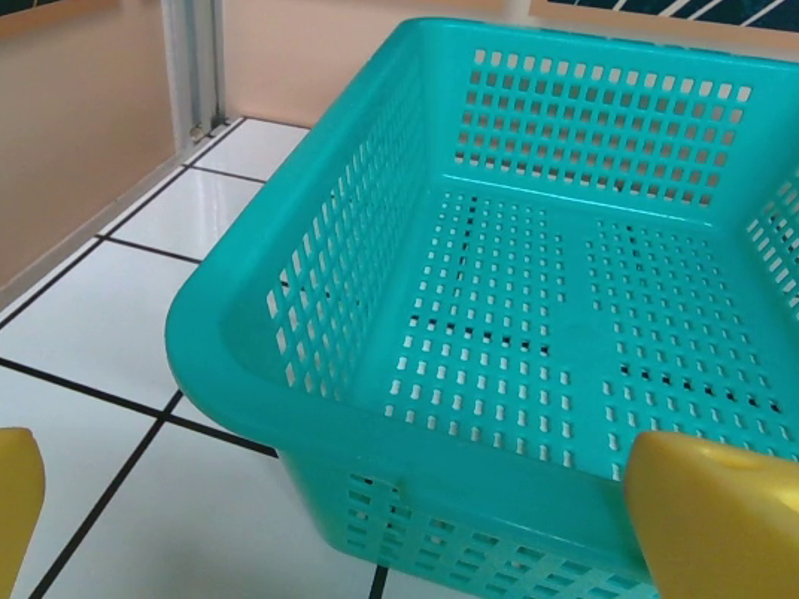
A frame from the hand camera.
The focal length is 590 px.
Q: For alignment with the teal basket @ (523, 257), would you move the gripper left or right?
A: right
Q: Moving forward 580 millimetres along where it's aimed, does the hand stay short of the teal basket? Answer yes or no.
A: No.
